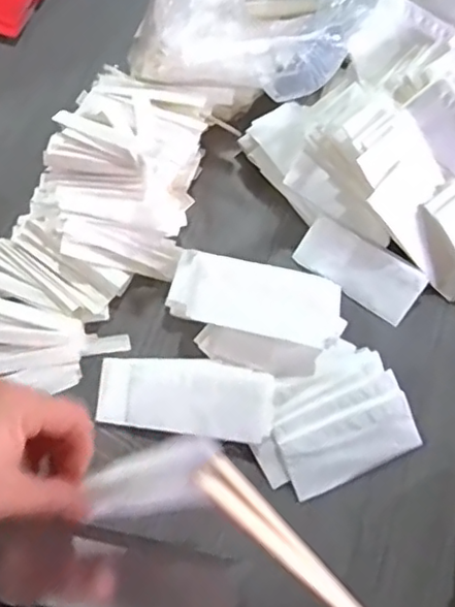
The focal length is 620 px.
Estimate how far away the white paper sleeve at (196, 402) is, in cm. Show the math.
Edges: (99, 384), (274, 408)
True size: about 12.9 cm
Apparent size = sqrt((274 - 99)^2 + (408 - 384)^2) = 177 px
Distance from the camera = focal length * true size / apparent size = 620 * 12.9 / 177 = 45.2 cm
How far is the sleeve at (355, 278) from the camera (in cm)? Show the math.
Edges: (305, 234), (414, 303)
True size: about 10.1 cm
Apparent size = sqrt((414 - 305)^2 + (303 - 234)^2) = 129 px
Distance from the camera = focal length * true size / apparent size = 620 * 10.1 / 129 = 48.5 cm
